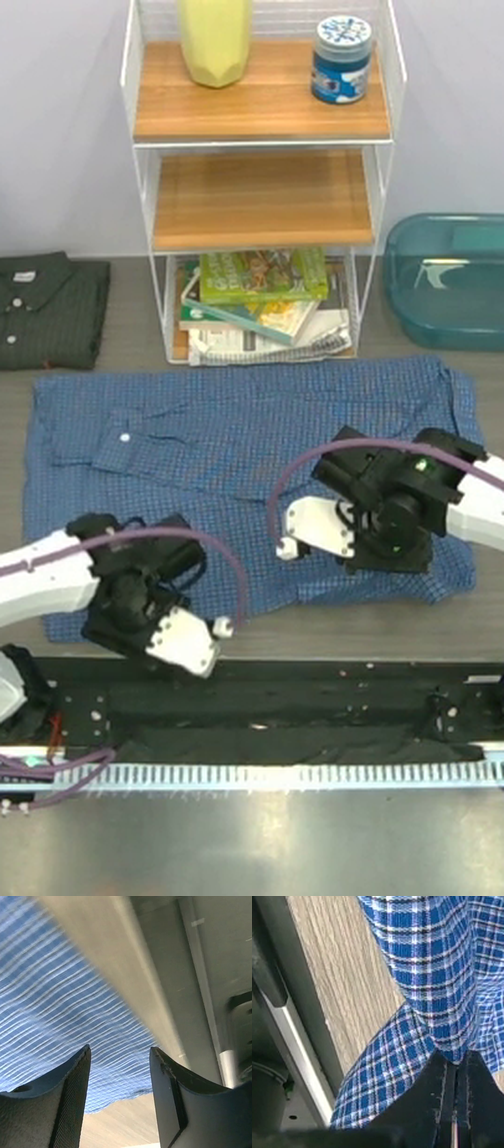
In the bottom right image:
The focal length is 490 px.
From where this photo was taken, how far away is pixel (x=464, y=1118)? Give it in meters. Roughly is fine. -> 0.09 m
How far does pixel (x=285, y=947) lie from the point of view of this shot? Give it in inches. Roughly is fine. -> 11 in
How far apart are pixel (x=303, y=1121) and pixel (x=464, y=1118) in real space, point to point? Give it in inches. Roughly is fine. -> 13 in
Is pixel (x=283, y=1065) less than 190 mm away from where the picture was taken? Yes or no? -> no
